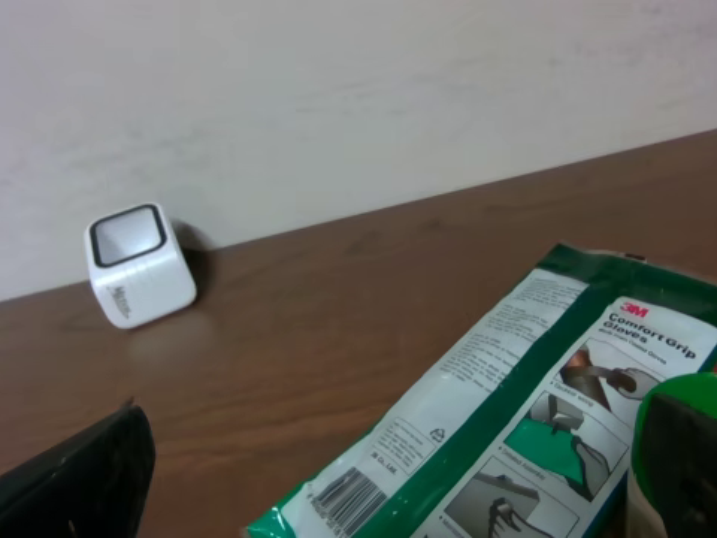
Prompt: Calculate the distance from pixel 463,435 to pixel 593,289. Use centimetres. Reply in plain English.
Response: About 13.3cm apart.

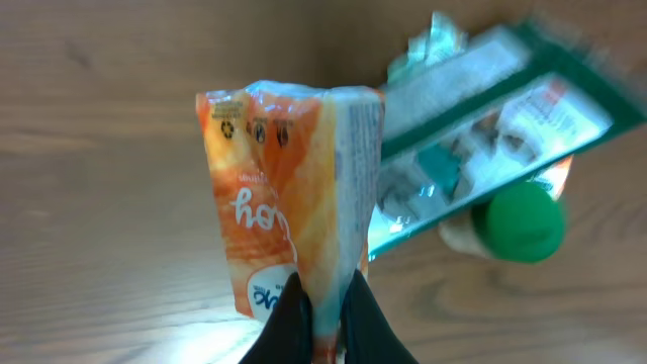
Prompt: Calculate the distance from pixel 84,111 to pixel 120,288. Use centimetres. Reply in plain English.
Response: About 15.2cm apart.

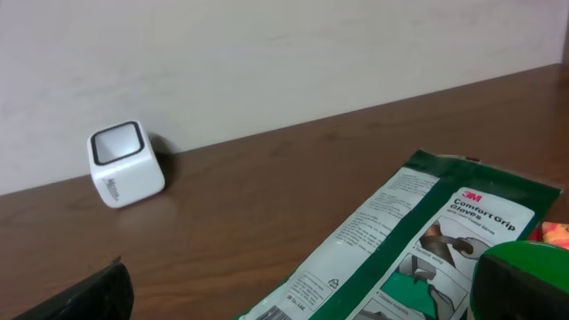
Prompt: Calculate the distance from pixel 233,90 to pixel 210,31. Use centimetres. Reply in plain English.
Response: About 9.9cm apart.

